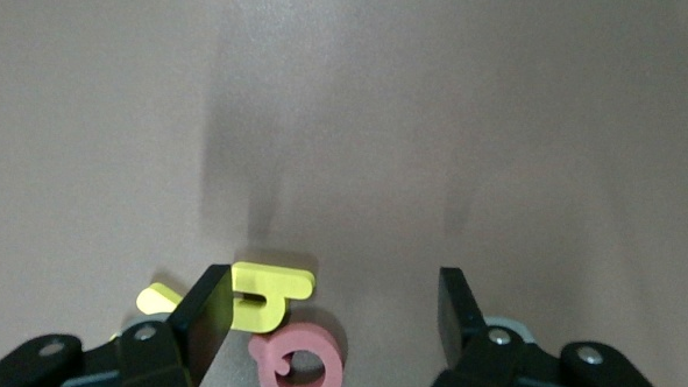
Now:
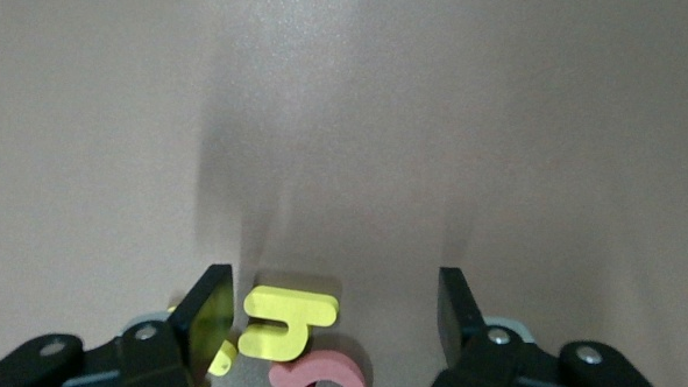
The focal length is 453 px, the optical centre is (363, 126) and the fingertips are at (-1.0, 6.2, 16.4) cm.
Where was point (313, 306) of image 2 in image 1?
[291, 280]
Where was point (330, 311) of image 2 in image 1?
[306, 285]
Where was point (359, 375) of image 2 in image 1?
[334, 346]
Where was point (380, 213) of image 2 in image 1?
[371, 204]
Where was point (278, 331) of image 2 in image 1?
[257, 304]
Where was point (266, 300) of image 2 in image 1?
[245, 275]
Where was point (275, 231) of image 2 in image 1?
[269, 219]
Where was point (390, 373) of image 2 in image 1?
[364, 344]
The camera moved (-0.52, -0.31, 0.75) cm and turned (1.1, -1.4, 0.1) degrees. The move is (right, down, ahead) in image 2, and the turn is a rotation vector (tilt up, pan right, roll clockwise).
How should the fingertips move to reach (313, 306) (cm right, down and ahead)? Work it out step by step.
Same point in image 1: (291, 280)
Lens distortion: small
Without the rotation = (291, 280) rotated by (-1.1, 1.4, -0.1) degrees = (302, 289)
Shift in y = 289 - 306 = -17 px
Pixels from centre = 289 - 126 = 163 px
Depth = (focal length · move down - pixels from centre · move ahead) / shift = (453 · (-0.31) - 163 · 0.75) / (-17) = (-140.43 - 122.25) / (-17) = -262.68 / (-17) = 15.5 cm
Right of the camera = (x - centre x) · depth / focal length = (313 - 363) · 15.5 / 453 = -1.7 cm
Down from the camera = (y - centre y) · depth / focal length = (306 - 126) · 15.5 / 453 = 6.2 cm
From the fingertips = (right, down, depth) - fingertips = (-1.7, 6.2, 15.5) - (-1.0, 6.2, 16.4) = (-0.7, 0.0, -0.9) cm
Between the fingers? yes
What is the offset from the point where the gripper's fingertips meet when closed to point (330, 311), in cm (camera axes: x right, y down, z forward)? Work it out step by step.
Same point in image 1: (306, 285)
Lens distortion: small
Without the rotation = (306, 285) rotated by (-1.1, 1.4, -0.1) degrees = (317, 294)
Shift in y = 294 - 311 = -17 px
Pixels from centre = 294 - 126 = 168 px
Depth = (focal length · move down - pixels from centre · move ahead) / shift = (453 · (-0.31) - 168 · 0.75) / (-17) = (-140.43 - 126) / (-17) = -266.43 / (-17) = 15.7 cm
Right of the camera = (x - centre x) · depth / focal length = (330 - 363) · 15.7 / 453 = -1.1 cm
Down from the camera = (y - centre y) · depth / focal length = (311 - 126) · 15.7 / 453 = 6.4 cm
From the fingertips = (right, down, depth) - fingertips = (-1.1, 6.4, 15.7) - (-1.0, 6.2, 16.4) = (-0.1, 0.2, -0.7) cm
Between the fingers? yes
